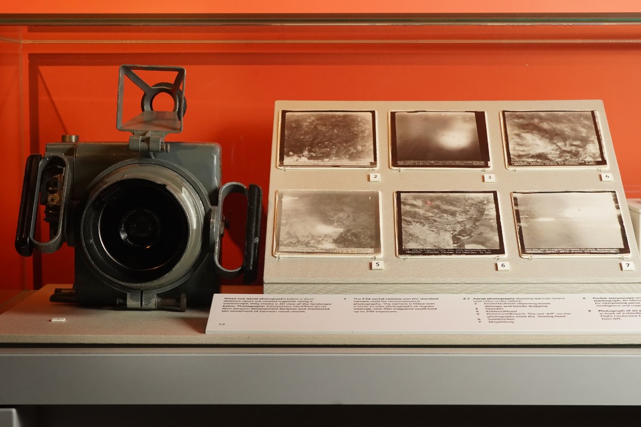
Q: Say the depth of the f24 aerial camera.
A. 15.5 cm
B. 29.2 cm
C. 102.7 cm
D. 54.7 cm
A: C.
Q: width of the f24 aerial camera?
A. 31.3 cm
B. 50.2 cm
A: A.
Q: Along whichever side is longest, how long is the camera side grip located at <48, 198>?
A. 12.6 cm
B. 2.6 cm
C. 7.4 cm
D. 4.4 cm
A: A.
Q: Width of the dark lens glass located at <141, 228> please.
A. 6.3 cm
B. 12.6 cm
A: B.
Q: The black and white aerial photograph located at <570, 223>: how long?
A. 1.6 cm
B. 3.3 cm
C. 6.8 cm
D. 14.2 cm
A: D.
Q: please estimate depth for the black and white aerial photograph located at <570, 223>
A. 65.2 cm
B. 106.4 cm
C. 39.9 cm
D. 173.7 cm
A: B.
